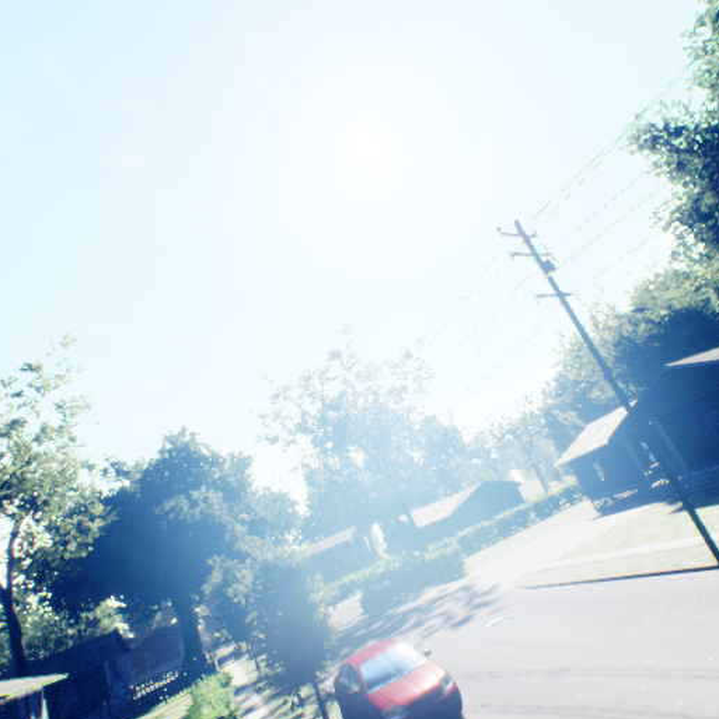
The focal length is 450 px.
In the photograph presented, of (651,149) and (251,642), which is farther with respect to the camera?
(651,149)

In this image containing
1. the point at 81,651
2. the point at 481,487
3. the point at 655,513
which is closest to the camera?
the point at 655,513

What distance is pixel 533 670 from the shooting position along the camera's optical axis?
31.9ft

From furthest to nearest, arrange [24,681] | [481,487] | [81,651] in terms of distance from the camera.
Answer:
[481,487]
[81,651]
[24,681]

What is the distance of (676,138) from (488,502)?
4391 cm

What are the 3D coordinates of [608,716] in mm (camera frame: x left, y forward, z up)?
(-4120, 6684, -5909)

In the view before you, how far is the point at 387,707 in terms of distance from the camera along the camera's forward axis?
881 cm

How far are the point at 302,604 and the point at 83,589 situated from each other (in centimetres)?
4237

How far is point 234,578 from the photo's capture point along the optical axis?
1139 inches

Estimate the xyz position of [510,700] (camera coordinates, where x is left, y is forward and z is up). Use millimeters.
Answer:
(-3229, 8792, -7262)

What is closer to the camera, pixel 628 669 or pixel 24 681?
pixel 628 669

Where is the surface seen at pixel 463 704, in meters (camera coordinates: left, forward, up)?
(-2.41, 9.64, -8.00)

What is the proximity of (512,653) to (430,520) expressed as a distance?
42751mm

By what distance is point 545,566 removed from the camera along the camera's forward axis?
66.7 ft

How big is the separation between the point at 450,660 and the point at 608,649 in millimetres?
5676

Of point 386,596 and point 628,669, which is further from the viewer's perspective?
point 386,596

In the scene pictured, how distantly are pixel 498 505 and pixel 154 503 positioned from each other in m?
41.4

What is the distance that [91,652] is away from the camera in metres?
37.6

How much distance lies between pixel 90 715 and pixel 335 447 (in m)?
27.9

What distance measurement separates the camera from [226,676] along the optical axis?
17.4 meters

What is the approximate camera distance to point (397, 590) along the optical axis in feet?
107

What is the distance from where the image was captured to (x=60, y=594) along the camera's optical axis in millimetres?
47563

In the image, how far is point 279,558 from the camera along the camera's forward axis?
12761 millimetres
